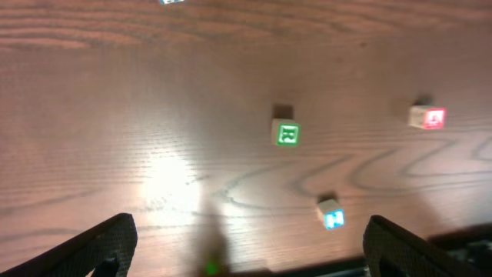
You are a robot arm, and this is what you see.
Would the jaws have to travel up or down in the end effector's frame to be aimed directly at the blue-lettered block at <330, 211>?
down

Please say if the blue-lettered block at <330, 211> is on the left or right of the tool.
right

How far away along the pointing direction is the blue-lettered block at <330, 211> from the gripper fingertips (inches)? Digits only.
8.8

